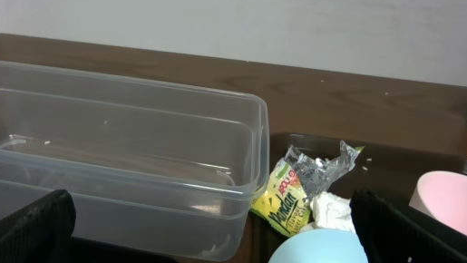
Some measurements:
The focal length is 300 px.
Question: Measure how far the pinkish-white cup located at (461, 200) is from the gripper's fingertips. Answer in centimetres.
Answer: Close to 24.2 centimetres.

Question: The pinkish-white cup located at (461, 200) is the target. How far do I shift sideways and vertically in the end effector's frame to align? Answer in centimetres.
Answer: Move 19.6 centimetres right and 10.1 centimetres down.

